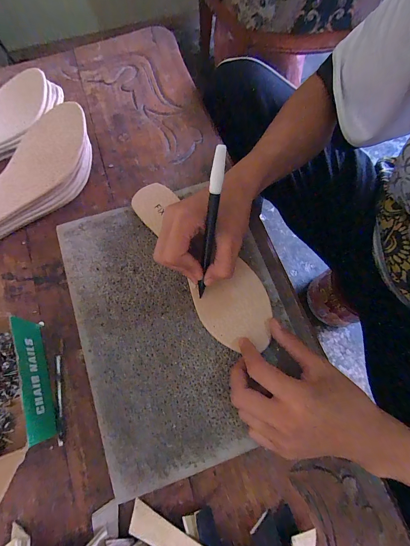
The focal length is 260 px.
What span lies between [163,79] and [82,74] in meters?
0.13

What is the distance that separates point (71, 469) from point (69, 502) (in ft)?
0.08

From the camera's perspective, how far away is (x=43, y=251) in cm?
33.0

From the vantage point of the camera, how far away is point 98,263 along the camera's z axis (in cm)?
30.7

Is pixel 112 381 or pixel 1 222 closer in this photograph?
pixel 112 381

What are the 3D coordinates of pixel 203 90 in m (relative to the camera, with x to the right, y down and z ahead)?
(-0.002, -0.280, 0.406)

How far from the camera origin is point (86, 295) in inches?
11.59

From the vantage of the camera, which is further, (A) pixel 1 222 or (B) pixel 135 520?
(A) pixel 1 222

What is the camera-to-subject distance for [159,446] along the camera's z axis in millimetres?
248

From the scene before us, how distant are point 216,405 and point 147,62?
520 mm

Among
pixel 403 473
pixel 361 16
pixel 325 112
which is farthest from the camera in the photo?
pixel 361 16

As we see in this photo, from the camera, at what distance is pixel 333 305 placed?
604 millimetres

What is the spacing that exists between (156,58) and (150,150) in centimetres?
19.2

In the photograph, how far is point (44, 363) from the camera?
0.895ft

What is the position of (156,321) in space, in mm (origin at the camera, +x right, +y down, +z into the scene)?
(-53, 53, 285)

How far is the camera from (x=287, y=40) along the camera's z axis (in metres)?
0.62

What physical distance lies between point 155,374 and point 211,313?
3.29 inches

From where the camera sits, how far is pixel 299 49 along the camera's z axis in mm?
643

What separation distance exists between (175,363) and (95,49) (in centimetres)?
53.0

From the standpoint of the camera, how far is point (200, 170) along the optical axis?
0.37 metres

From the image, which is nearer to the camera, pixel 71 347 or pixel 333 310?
pixel 71 347

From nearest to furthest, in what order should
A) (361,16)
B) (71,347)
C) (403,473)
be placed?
(403,473)
(71,347)
(361,16)

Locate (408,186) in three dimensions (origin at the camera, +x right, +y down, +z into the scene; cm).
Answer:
(24.7, -10.4, 32.0)
